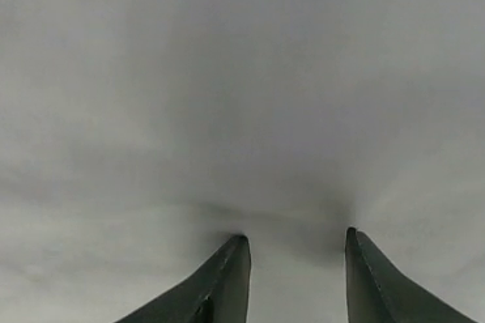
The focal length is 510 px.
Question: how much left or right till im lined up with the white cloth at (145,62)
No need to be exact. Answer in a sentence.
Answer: The lateral move that lines the hand up with the white cloth is 0.03 meters left.

